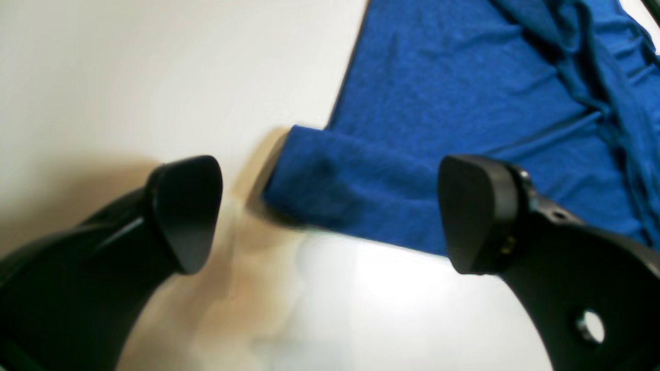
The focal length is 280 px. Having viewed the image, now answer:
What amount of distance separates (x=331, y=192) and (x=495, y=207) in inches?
3.92

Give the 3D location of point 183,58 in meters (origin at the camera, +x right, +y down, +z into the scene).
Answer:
(-0.079, -0.068, 0.145)

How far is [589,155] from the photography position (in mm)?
247

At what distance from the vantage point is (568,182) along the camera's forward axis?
0.231 meters

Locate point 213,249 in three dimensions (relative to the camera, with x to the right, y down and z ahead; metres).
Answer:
(-0.059, 0.030, 0.137)

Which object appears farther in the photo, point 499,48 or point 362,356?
point 499,48

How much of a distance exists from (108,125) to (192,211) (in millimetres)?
90

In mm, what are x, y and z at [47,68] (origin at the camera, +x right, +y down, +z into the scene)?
(-130, -54, 124)

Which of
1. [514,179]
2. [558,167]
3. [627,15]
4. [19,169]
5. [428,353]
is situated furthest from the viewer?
[627,15]

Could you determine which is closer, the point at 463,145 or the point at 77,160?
the point at 77,160

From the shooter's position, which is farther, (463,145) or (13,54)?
(463,145)

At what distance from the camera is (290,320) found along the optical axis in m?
0.142

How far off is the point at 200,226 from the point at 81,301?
3.3cm

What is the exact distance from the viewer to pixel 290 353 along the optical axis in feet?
0.456

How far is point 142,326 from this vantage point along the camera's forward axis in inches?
4.85

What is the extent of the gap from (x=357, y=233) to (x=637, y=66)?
0.397 m

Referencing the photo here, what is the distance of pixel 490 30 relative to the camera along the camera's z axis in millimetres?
229

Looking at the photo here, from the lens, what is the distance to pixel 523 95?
23.3cm

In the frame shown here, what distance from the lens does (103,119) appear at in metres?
0.128

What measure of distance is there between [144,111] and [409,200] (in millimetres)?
151

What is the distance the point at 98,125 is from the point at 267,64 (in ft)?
0.289

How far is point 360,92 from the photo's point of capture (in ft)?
0.581

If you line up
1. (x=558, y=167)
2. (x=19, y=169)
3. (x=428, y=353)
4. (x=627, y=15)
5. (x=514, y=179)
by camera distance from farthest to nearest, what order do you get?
(x=627, y=15)
(x=558, y=167)
(x=428, y=353)
(x=19, y=169)
(x=514, y=179)
